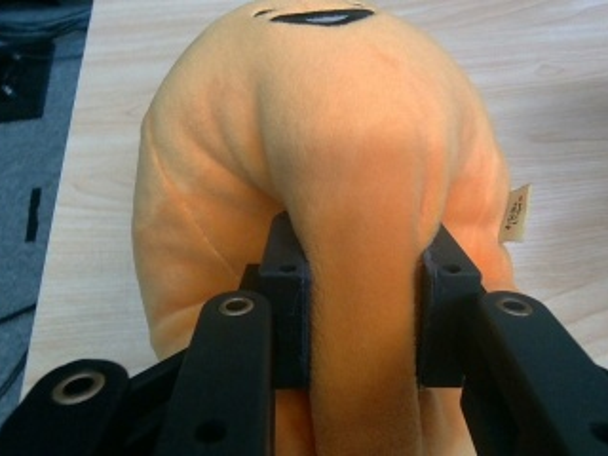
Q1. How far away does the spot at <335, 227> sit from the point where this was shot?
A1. 8.2 centimeters

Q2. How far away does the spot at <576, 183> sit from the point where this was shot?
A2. 22.6 centimeters

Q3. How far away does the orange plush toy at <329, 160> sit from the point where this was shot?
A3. 8.1 centimeters

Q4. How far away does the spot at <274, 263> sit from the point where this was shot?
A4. 8.1 centimeters

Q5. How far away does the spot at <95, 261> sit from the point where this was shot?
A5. 20.3 centimeters

